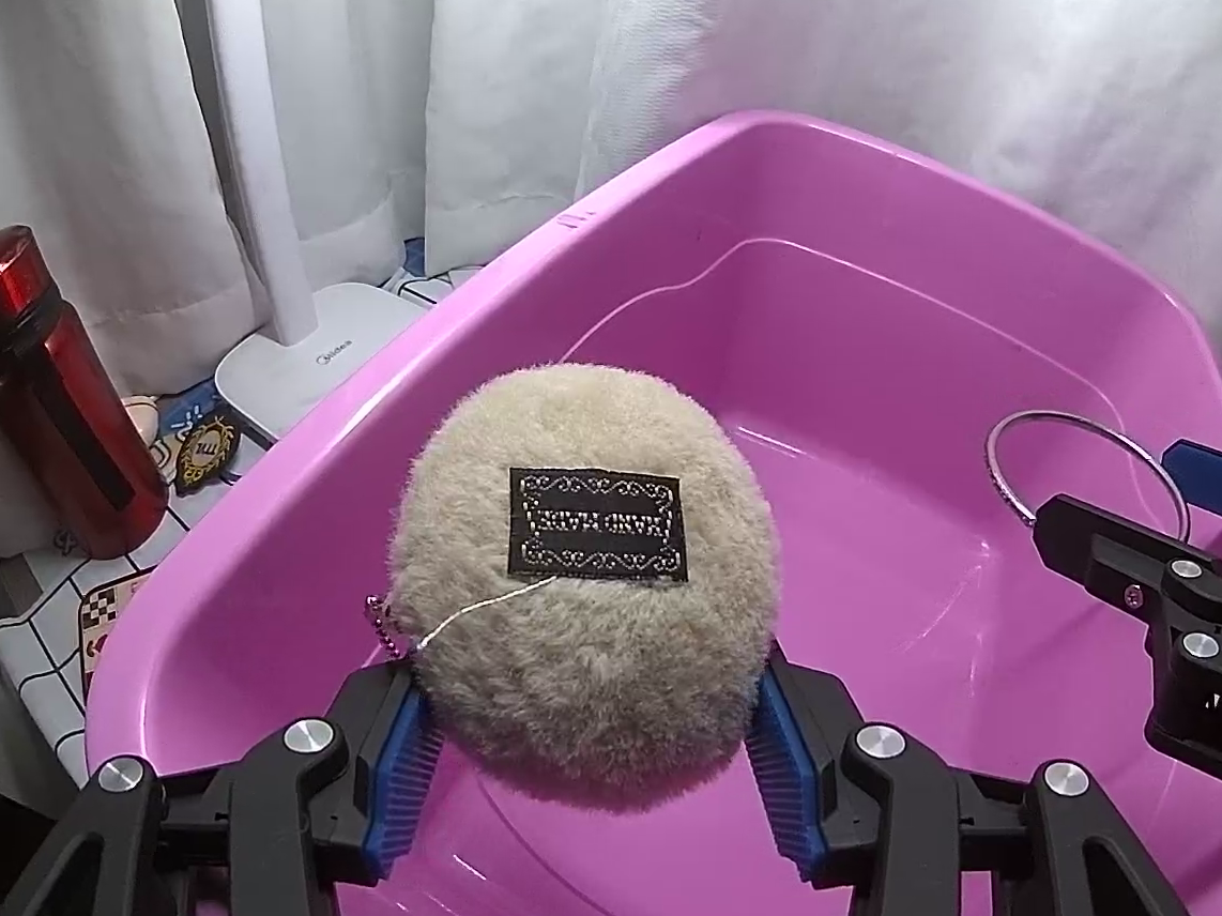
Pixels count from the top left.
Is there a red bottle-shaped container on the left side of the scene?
Yes, a shiny red bottle-shaped container stands on the left.

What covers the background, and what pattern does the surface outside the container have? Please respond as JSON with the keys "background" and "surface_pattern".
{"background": "white curtains", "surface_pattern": "white with black grid lines"}

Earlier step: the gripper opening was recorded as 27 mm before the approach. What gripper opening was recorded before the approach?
The recorded gripper opening was 27 mm.

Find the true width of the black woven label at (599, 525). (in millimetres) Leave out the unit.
16

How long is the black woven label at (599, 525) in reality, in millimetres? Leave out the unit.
25

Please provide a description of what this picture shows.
A robotic gripper with blue pads holds a round, fluffy beige object bearing a black label over a pink plastic tub, while a second gripper at the right holds a thin silver ring.

